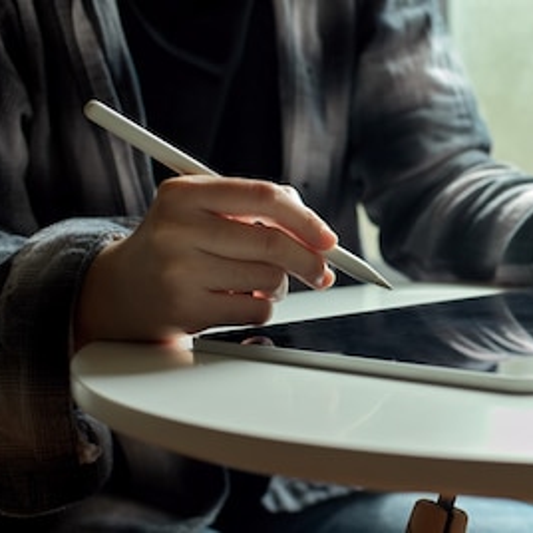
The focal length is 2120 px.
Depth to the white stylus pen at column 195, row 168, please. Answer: Around 1.037 m
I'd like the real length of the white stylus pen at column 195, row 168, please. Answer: Around 0.172 m
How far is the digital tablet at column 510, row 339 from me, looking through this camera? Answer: Around 0.995 m
